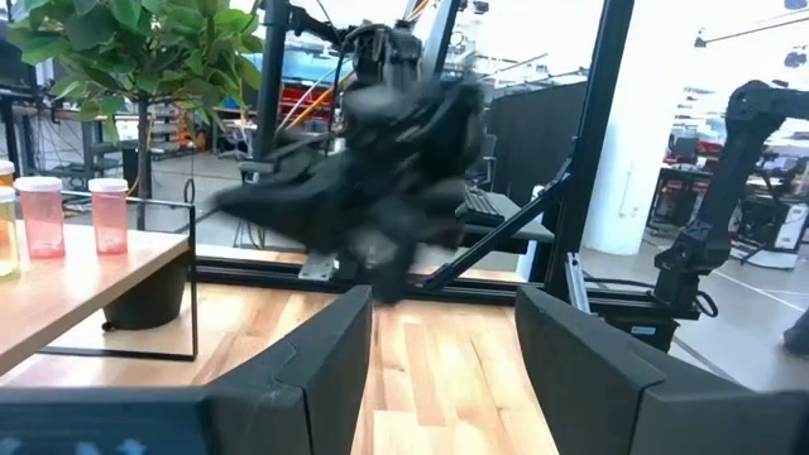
**Question:** If you faced the camera, which of your ears, right or left, would be farther from the wide white cap @ [6, 191]? Return JSON.
**Answer:** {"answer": "left"}

**Question:** If the camera pans right, does the yellow bottle @ [9, 257] leave the frame later or earlier than whatever is at the centre right now? Return JSON.
**Answer:** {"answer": "earlier"}

**Question:** Scanning the photo from its right edge to its left, does the centre come before or after the wide white cap @ [6, 191]? Return JSON.
**Answer:** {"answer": "before"}

